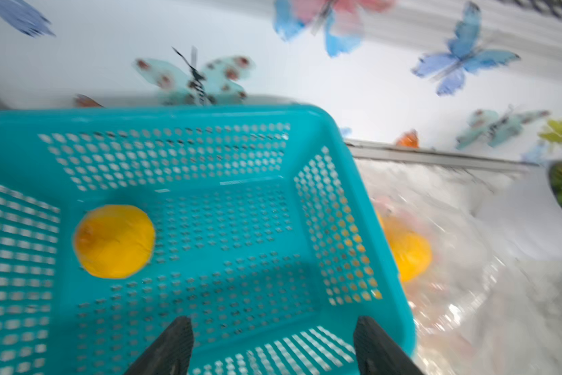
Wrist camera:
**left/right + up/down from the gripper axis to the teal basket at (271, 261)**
Right by 0.4 cm / down by 11.7 cm

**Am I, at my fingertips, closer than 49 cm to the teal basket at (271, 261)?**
Yes

